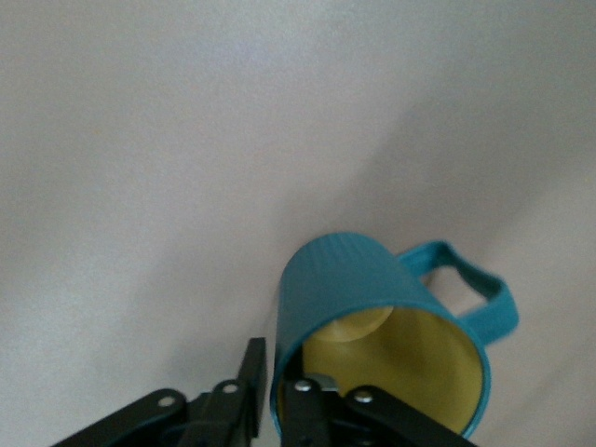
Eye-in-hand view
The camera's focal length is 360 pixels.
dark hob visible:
N.
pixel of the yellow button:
No yellow button visible.
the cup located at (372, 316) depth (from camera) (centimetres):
21.8
